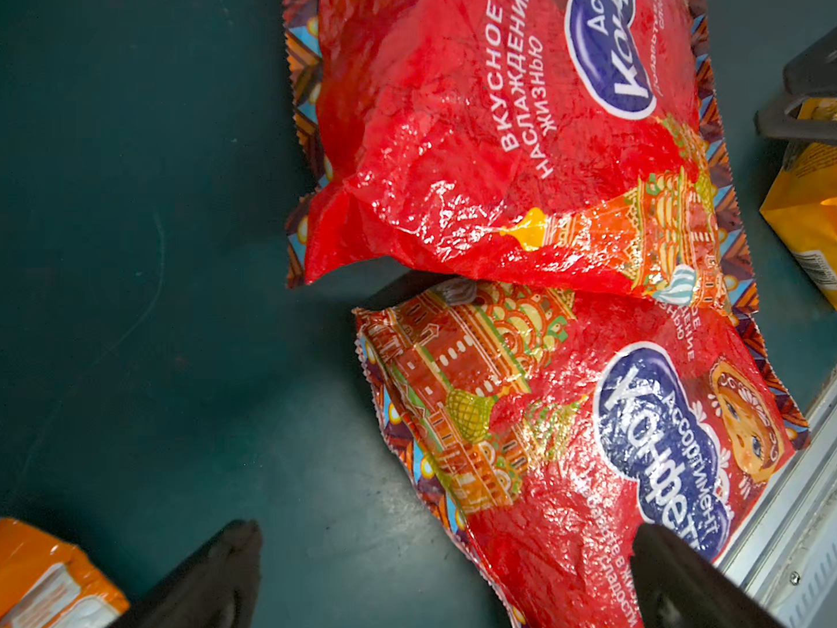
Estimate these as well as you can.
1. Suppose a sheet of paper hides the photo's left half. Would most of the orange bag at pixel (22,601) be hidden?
yes
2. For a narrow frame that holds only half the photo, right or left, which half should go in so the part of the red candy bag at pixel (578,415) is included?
right
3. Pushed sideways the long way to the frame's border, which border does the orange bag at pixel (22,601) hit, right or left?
right
